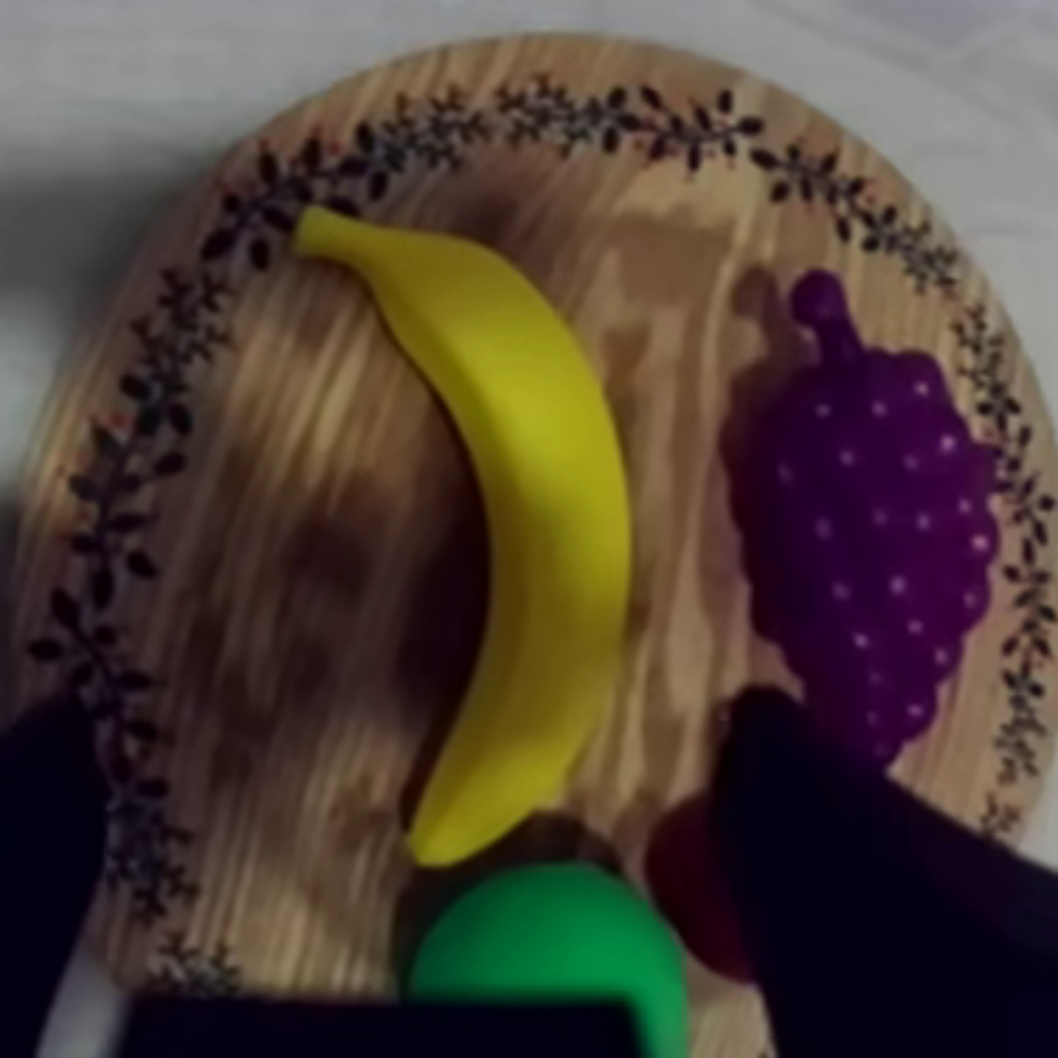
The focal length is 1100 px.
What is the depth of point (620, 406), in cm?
27.0
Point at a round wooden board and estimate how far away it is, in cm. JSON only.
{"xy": [254, 564], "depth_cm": 24.0}
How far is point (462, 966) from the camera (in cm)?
22.0
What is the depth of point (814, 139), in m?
0.278
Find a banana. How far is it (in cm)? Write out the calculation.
Position in the image: (476, 327)
Edge pixels: (435, 233), (544, 803)
Span in the image = √((544 - 435)² + (803 - 233)²) = 580 px
Real span ≈ 12.7 cm
Distance from the camera = focal length × real span / span in the image = 1100 × 12.7 / 580 = 24.1 cm
